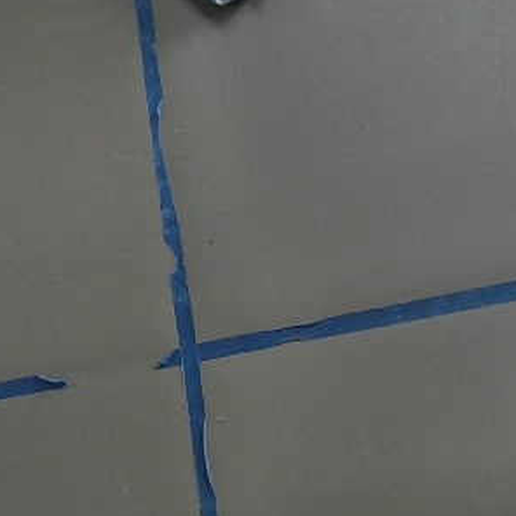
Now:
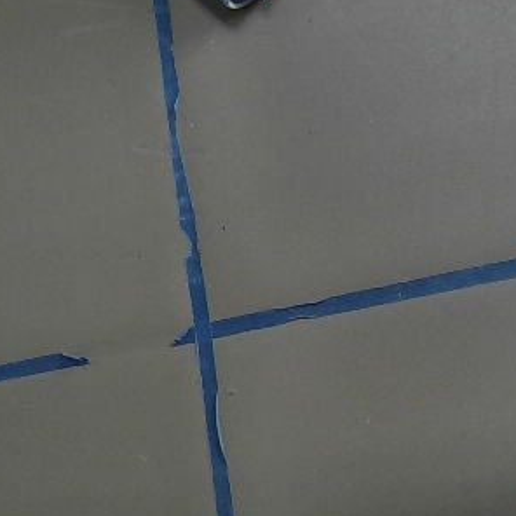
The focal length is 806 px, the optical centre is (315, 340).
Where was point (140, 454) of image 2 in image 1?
[122, 484]
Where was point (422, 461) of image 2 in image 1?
[425, 495]
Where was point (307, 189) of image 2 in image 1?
[301, 201]
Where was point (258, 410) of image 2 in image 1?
[249, 439]
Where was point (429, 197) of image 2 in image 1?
[432, 212]
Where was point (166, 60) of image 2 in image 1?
[148, 59]
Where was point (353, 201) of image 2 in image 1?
[349, 214]
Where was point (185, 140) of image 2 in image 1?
[169, 147]
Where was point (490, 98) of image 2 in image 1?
[498, 104]
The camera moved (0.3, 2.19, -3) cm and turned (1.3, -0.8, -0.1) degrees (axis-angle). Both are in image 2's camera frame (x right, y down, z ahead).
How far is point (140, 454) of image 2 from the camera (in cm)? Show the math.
Match in image 1: (122, 484)
Lens distortion: small
With the camera's turn undone = (122, 484) rotated by (-1.3, 0.8, 0.1) degrees = (133, 502)
Shift in y = 502 - 454 = 48 px
Pixels from centre = 502 - 340 = 162 px
Depth = (focal length · move down - pixels from centre · move ahead) / shift = (806 · 2.19 - 162 · (-3)) / 48 = (1765.14 - (-486)) / 48 = 2251.14 / 48 = 46.9 cm
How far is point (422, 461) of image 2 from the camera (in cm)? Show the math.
Match in image 1: (425, 495)
Lens distortion: small
With the camera's turn undone = (425, 495) rotated by (-1.3, 0.8, 0.1) degrees = (437, 515)
Shift in y = 515 - 461 = 54 px
Pixels from centre = 515 - 340 = 175 px
Depth = (focal length · move down - pixels from centre · move ahead) / shift = (806 · 2.19 - 175 · (-3)) / 54 = (1765.14 - (-525)) / 54 = 2290.14 / 54 = 42.4 cm
